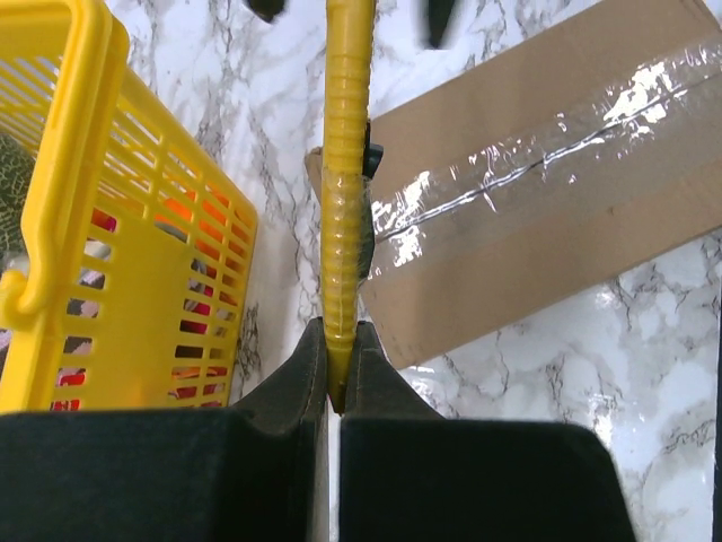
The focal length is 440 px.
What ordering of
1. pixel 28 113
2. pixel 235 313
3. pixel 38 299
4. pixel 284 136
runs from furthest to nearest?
pixel 284 136 > pixel 235 313 > pixel 28 113 > pixel 38 299

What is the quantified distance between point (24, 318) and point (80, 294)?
0.113 feet

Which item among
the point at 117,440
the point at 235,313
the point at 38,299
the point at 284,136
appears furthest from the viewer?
the point at 284,136

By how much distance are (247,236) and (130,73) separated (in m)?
0.19

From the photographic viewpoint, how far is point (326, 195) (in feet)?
0.33

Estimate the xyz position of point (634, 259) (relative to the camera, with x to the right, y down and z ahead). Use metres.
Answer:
(0.156, -0.010, 0.253)

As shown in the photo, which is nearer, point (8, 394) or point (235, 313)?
point (8, 394)

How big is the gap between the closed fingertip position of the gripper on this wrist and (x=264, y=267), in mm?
287

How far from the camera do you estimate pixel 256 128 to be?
45.1 cm

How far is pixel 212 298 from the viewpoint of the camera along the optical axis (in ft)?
1.14

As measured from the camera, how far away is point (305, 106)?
441 mm

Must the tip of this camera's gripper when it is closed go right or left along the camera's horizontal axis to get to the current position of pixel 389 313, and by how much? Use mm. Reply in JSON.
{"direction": "right", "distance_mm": 23}

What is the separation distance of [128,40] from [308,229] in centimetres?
22.3

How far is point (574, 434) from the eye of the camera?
33mm

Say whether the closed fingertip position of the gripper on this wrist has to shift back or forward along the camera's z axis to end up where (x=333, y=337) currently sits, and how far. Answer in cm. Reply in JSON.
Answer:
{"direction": "back", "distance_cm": 3.5}

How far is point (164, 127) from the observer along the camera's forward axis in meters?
0.27

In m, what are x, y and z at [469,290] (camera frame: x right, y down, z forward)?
(0.065, 0.009, 0.271)

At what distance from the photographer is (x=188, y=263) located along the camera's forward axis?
310mm

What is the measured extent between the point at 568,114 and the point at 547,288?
111mm

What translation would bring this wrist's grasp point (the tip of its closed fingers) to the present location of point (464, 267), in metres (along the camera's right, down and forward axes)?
(0.069, -0.025, 0.125)

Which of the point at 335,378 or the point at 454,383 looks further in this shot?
the point at 454,383

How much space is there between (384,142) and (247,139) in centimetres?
20.6

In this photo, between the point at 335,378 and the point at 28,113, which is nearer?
the point at 335,378

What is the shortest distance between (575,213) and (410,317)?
0.12 m

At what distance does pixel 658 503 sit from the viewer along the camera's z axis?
315mm

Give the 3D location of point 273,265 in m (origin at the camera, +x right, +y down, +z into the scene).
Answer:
(-0.086, -0.010, 0.418)

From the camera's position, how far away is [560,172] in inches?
10.66
